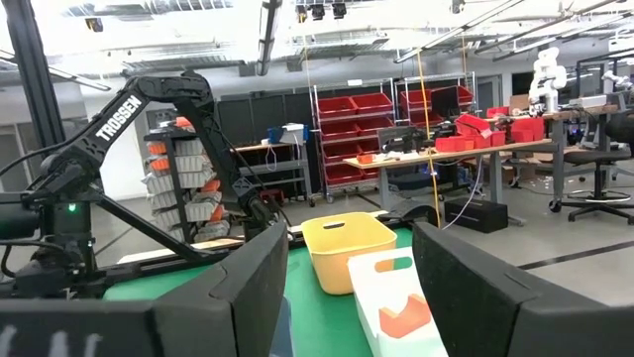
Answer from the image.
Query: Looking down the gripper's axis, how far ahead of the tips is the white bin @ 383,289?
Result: About 25.4 cm along the axis.
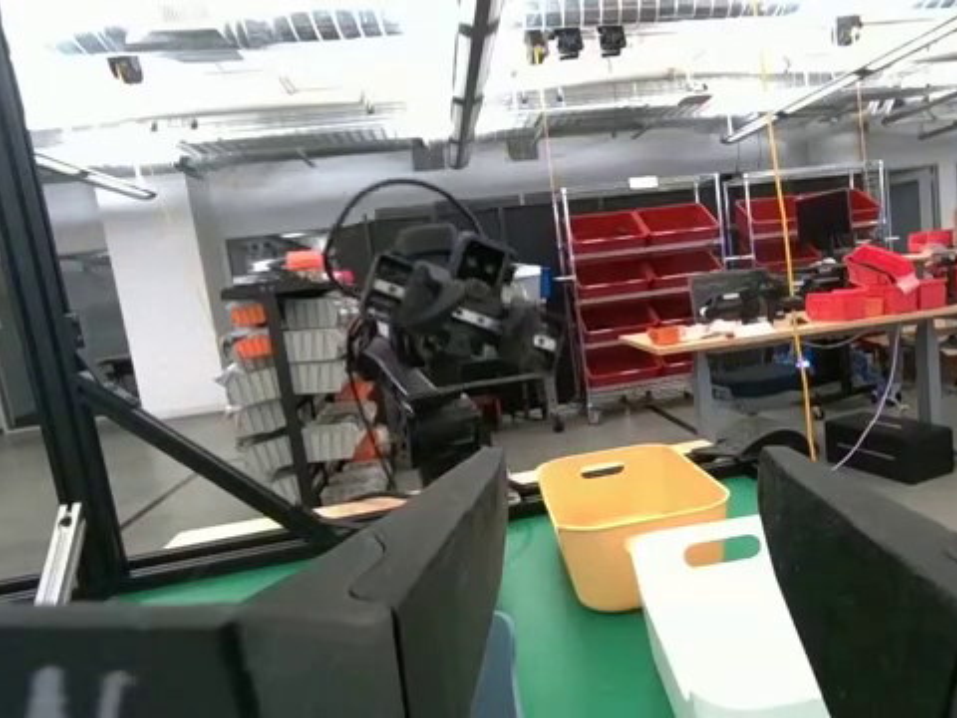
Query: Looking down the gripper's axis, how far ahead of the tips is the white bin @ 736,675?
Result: About 20.3 cm along the axis.
